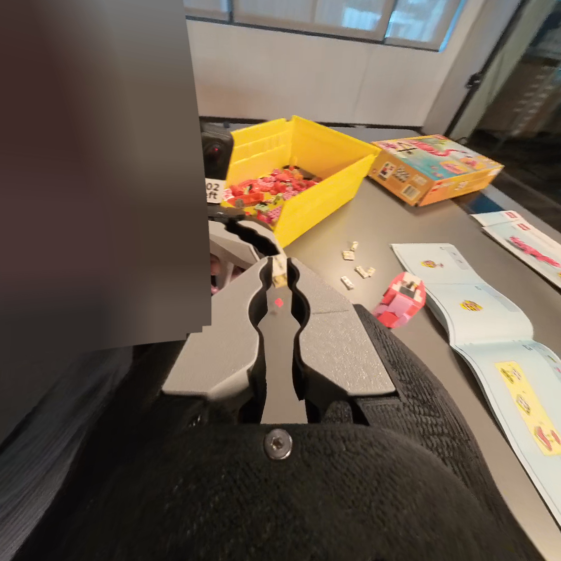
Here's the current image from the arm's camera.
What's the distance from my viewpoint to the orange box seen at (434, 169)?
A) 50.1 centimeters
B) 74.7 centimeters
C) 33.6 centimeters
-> A)
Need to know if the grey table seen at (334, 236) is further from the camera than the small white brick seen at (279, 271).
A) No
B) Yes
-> B)
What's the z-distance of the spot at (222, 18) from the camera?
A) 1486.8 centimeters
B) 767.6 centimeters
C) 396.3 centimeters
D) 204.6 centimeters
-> D)
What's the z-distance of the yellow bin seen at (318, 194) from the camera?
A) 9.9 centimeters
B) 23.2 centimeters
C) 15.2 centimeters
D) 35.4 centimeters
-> D)
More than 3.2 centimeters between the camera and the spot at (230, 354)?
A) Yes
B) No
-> A)
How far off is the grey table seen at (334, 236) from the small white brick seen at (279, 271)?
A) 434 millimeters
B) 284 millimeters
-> B)
